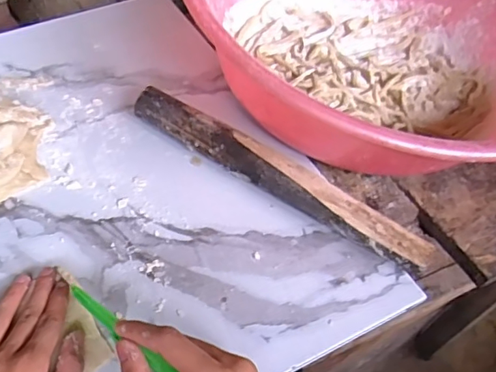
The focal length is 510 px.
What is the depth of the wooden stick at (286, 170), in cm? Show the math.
Endpoints: (138, 96), (435, 263)
True span ≈ 31.7 cm
Span in the image = sqrt((435 - 138)^2 + (263 - 96)^2) = 341 px
Depth = focal length * true span / span in the image = 510 * 31.7 / 341 = 47.4 cm
